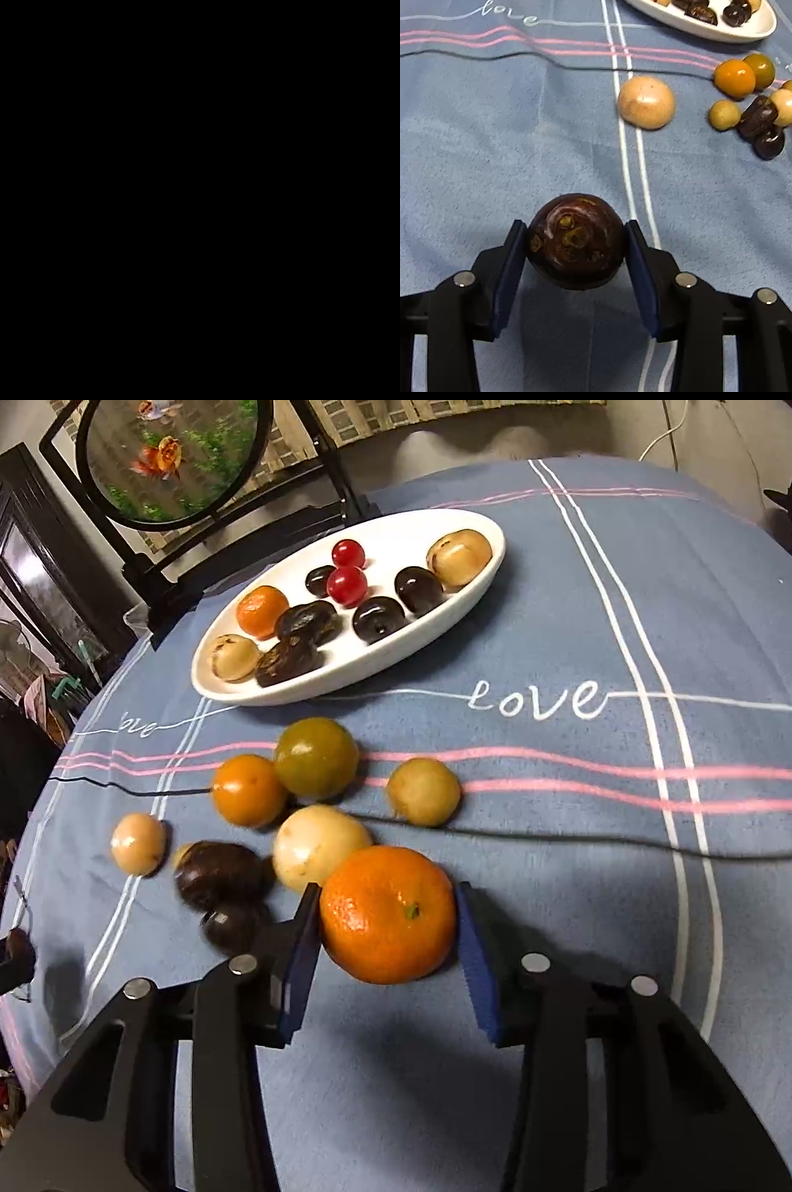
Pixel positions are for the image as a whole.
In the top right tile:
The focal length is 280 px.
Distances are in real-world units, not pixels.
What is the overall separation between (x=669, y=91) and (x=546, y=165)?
11.3 cm

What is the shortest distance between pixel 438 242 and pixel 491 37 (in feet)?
0.635

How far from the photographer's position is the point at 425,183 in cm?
17.2

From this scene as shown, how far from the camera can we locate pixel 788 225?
196 mm

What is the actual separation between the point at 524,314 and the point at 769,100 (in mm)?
247

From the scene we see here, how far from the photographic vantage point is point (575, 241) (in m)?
0.109

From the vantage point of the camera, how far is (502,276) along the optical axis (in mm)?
85

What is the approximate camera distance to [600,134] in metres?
0.209

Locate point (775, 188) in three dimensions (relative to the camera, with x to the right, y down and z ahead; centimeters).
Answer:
(15.8, 0.0, 21.0)

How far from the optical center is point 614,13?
26.4 centimetres

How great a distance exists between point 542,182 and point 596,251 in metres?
0.091

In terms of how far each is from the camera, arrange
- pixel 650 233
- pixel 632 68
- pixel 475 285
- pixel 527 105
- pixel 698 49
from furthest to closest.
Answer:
1. pixel 698 49
2. pixel 632 68
3. pixel 527 105
4. pixel 650 233
5. pixel 475 285

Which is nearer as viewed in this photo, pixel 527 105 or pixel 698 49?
pixel 527 105

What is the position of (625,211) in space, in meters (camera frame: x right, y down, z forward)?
(0.020, 0.011, 0.186)

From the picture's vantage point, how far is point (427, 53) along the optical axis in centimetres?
21.0

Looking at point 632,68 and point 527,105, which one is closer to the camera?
point 527,105

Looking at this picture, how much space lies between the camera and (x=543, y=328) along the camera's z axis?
0.154m

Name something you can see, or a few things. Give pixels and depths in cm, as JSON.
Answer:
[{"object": "white plate", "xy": [764, 32], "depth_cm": 25.9}, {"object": "blue tablecloth", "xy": [465, 139], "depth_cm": 18.9}]
